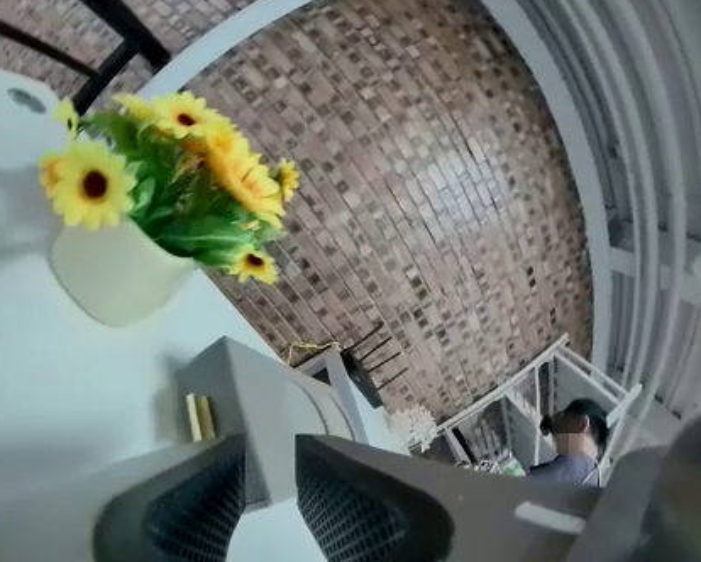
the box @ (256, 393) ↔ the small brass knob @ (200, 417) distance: 4.3 centimetres
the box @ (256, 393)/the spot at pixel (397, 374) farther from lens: the spot at pixel (397, 374)
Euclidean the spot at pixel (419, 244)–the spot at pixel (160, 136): 110.3 centimetres
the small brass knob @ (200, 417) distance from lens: 12.7 centimetres
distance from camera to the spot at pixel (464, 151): 108.5 centimetres
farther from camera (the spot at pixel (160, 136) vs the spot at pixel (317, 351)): the spot at pixel (317, 351)
